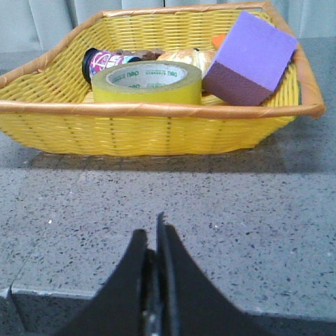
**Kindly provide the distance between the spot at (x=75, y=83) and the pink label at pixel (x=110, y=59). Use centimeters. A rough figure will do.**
Around 6 cm.

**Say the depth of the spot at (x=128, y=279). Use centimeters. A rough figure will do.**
Around 8 cm.

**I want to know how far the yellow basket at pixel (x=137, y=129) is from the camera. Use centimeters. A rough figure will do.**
Around 28 cm.

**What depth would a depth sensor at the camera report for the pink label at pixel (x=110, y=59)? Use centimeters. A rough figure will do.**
Around 44 cm.

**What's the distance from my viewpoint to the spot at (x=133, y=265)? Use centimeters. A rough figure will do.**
Around 9 cm.

